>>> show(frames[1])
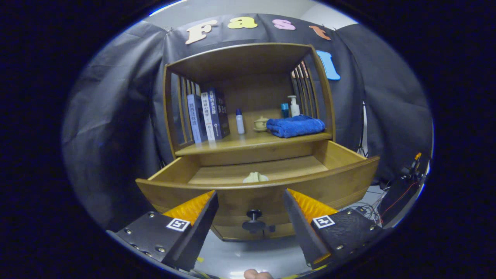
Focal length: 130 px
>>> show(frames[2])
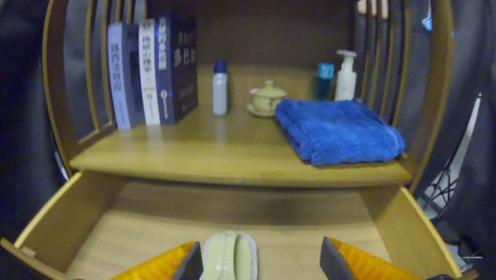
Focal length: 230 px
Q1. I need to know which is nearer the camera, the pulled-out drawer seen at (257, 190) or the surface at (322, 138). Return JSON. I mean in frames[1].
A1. {"answer": "pulled-out drawer seen at (257, 190)"}

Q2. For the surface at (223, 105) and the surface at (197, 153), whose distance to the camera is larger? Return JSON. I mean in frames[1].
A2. {"answer": "surface at (223, 105)"}

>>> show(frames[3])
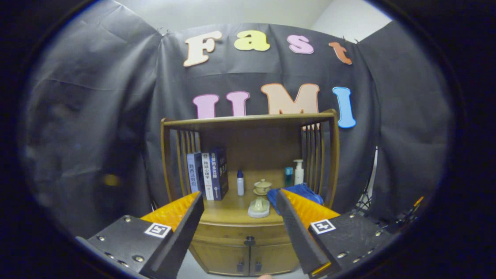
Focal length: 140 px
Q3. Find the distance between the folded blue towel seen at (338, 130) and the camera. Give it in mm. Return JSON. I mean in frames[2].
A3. {"answer_mm": 296}

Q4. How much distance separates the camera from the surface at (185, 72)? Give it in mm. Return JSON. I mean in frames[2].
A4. {"answer_mm": 478}

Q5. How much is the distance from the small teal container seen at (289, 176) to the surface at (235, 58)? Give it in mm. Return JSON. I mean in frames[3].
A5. {"answer_mm": 788}

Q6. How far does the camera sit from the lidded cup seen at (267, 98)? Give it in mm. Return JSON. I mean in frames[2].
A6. {"answer_mm": 457}

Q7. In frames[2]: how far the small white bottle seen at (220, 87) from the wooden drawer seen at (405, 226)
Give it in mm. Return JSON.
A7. {"answer_mm": 439}

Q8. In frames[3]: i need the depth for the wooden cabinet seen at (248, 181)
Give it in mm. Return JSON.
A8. {"answer_mm": 720}

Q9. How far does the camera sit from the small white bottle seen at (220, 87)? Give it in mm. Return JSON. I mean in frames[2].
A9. {"answer_mm": 471}

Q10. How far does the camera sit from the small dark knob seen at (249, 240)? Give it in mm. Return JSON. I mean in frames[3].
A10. {"answer_mm": 365}

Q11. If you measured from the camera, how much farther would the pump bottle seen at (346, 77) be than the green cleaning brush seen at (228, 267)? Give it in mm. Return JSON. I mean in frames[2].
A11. {"answer_mm": 214}

